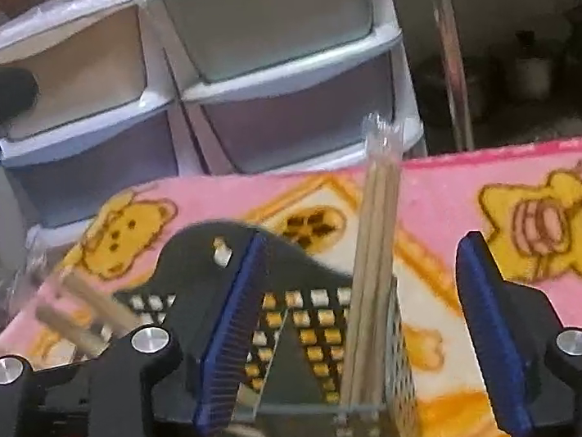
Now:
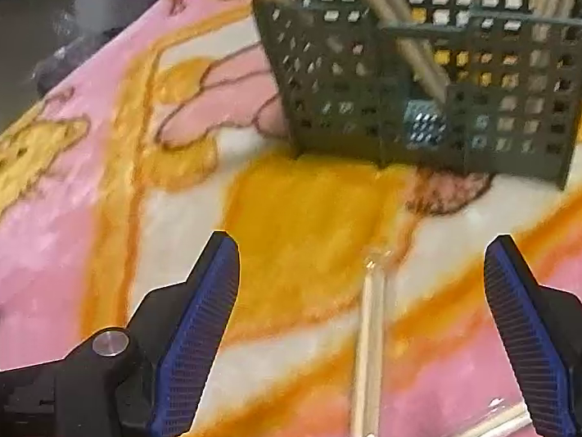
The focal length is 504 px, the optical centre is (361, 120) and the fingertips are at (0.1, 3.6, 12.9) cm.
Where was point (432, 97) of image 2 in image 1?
out of view
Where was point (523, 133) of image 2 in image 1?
out of view
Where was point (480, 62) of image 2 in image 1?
[292, 435]
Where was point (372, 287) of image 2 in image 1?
out of view
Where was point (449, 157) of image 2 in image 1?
out of view
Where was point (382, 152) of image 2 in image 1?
out of view
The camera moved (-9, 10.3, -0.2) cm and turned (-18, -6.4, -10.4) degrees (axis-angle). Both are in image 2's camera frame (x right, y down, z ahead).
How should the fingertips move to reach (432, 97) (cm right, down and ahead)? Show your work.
Same point in image 1: out of view, so can't triangulate
Estimated depth ≈ 27.0 cm
Right of the camera = (x − centre x) × depth / focal length = (432 − 361) × 27.0 / 504 = 3.8 cm
Down from the camera = (y − centre y) × depth / focal length = (97 − 120) × 27.0 / 504 = -1.2 cm
From the fingertips = (right, down, depth) − fingertips = (3.8, -1.2, 27.0) − (0.1, 3.6, 12.9) = (3.7, -4.8, 14.1) cm
Would closing now pinch that exact spot? no
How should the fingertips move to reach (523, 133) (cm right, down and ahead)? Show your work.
Same point in image 1: out of view, so can't triangulate
Estimated depth ≈ 26.5 cm
Right of the camera ≈ 8.9 cm
Down from the camera ≈ 0.7 cm
From the fingertips = (right, down, depth) − fingertips = (8.9, 0.7, 26.5) − (0.1, 3.6, 12.9) = (8.8, -2.9, 13.6) cm
Would closing now pinch that exact spot? no
